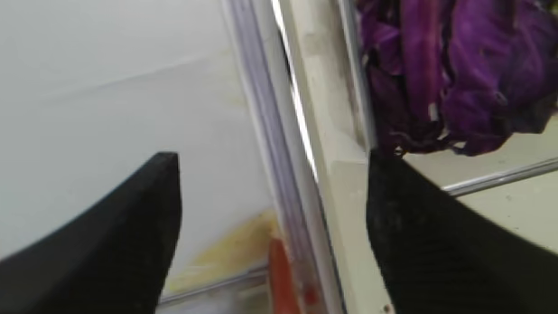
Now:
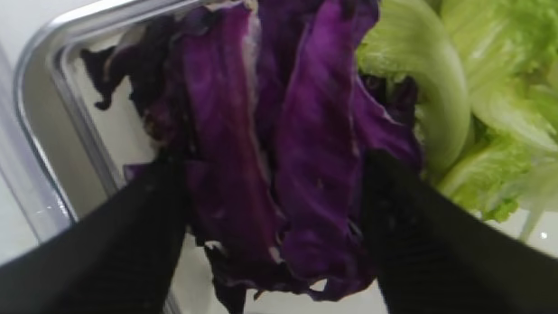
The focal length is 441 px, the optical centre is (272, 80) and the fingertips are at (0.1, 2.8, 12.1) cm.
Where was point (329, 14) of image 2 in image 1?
out of view
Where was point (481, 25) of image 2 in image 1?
out of view
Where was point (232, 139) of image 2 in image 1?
[423, 7]
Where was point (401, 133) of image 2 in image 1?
[547, 19]
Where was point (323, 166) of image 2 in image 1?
[487, 36]
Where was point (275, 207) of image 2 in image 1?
[442, 69]
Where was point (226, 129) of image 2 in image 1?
out of view
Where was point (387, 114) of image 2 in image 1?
[538, 3]
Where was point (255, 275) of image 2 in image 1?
[410, 130]
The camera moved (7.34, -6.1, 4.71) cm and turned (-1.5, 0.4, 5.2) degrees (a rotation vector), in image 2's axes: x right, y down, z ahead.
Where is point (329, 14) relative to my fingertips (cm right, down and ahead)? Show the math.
In image 1: out of view, so can't triangulate
Estimated depth ≈ 14.1 cm
Right of the camera = (x - centre x) · depth / focal length = (329 - 272) · 14.1 / 441 = 1.8 cm
Down from the camera = (y - centre y) · depth / focal length = (14 - 80) · 14.1 / 441 = -2.1 cm
From the fingertips = (right, down, depth) - fingertips = (1.8, -2.1, 14.1) - (0.1, 2.8, 12.1) = (1.7, -4.9, 2.0) cm
Between the fingers? no
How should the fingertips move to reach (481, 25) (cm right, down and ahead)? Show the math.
In image 1: out of view, so can't triangulate
Estimated depth ≈ 14.2 cm
Right of the camera = (x - centre x) · depth / focal length = (481 - 272) · 14.2 / 441 = 6.7 cm
Down from the camera = (y - centre y) · depth / focal length = (25 - 80) · 14.2 / 441 = -1.8 cm
From the fingertips = (right, down, depth) - fingertips = (6.7, -1.8, 14.2) - (0.1, 2.8, 12.1) = (6.6, -4.6, 2.1) cm
Between the fingers? no
